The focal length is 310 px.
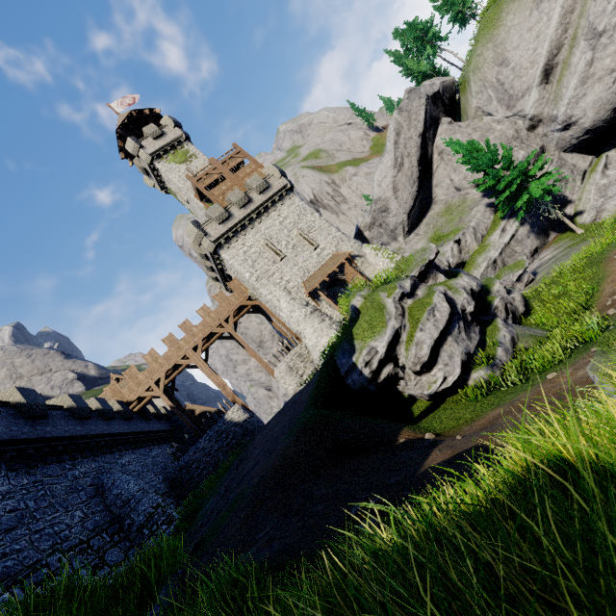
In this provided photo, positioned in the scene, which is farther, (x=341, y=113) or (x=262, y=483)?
(x=341, y=113)

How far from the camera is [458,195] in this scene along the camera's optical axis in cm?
3338

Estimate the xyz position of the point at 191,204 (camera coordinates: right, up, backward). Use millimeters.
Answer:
(-13776, 12188, -36281)

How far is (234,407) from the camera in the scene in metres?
26.3

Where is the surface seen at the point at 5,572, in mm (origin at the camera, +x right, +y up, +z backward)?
(-9536, -8323, -9703)

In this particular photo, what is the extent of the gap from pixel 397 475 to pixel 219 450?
21.4m

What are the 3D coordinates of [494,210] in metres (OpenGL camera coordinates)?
(17.95, 9.42, -29.69)

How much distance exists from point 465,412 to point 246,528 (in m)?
7.59

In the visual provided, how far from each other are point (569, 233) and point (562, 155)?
27.7 feet

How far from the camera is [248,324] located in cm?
5988

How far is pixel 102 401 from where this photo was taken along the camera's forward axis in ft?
74.6

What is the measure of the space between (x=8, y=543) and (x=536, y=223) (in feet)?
126

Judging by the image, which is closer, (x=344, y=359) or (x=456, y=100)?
(x=344, y=359)

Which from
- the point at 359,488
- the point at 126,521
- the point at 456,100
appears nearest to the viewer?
the point at 359,488

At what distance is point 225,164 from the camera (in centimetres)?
3234

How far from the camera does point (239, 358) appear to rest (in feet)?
227

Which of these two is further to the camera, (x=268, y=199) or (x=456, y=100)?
(x=456, y=100)

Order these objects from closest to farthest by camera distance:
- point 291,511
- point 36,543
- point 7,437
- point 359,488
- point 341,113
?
point 359,488 → point 291,511 → point 36,543 → point 7,437 → point 341,113

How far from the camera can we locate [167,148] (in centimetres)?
3553

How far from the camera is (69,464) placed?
1617 cm

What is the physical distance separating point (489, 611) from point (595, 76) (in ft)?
128

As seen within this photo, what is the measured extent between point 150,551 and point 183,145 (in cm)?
4014

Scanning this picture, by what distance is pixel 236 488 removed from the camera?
39.3 ft
